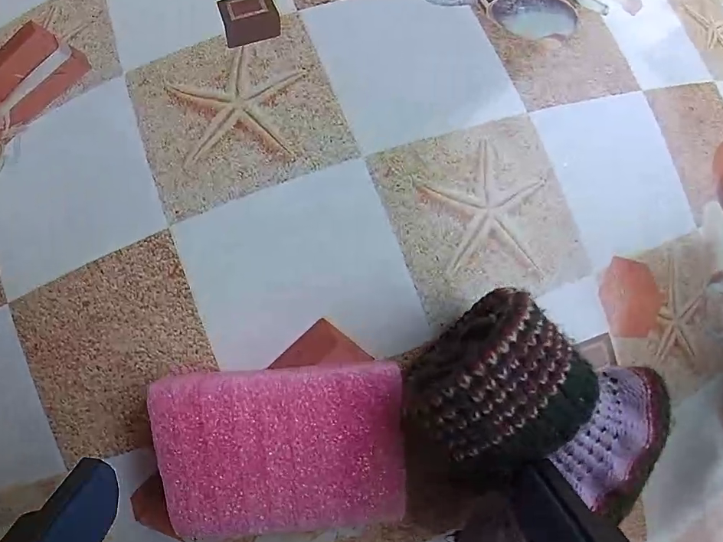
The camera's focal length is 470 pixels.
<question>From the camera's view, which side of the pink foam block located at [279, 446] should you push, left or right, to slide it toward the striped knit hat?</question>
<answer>left</answer>
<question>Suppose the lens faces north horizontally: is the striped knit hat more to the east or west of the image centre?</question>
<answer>east</answer>
